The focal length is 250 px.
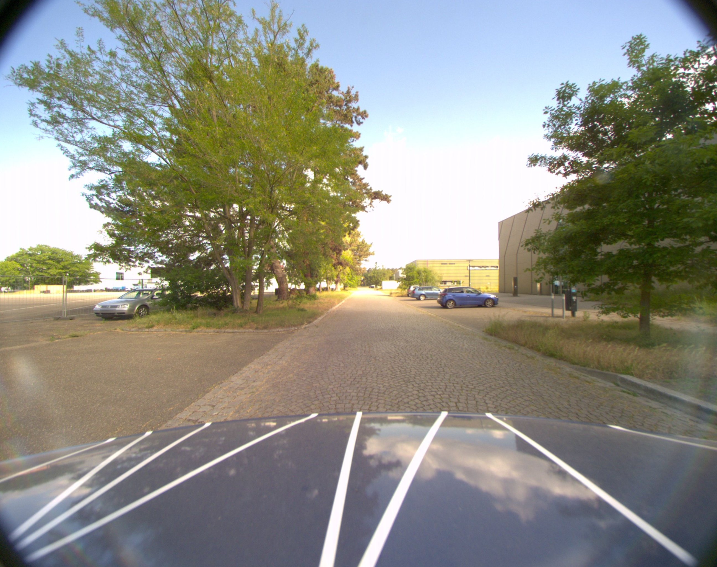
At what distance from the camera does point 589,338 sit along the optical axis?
7119 millimetres

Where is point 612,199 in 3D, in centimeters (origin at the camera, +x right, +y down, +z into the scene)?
(558, -192, 557)

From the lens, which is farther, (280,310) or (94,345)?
(280,310)

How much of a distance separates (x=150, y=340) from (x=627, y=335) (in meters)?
14.7

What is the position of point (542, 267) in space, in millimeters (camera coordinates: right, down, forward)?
(4838, -488, 6662)

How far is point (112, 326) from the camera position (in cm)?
1065

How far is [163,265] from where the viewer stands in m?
17.0

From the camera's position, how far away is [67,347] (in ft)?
23.6

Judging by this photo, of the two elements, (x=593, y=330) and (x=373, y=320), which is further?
(x=373, y=320)

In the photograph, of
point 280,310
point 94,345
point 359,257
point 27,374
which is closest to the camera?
point 27,374

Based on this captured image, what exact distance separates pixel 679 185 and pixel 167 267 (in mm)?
21620

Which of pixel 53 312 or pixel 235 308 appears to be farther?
pixel 53 312

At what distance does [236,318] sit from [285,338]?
3.43 metres

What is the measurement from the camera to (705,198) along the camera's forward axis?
16.3 ft

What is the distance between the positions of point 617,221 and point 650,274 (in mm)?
1856

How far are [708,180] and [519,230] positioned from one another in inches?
1136

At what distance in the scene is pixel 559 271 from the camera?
6219mm

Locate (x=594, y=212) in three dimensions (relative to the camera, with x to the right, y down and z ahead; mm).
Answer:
(5610, -1760, 6015)

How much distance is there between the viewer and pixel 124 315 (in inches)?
439

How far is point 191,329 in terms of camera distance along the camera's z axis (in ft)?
28.9

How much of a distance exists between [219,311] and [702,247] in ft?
49.4

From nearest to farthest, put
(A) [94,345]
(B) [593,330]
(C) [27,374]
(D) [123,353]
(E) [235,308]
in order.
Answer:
(C) [27,374] → (D) [123,353] → (A) [94,345] → (B) [593,330] → (E) [235,308]

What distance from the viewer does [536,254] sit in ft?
21.0
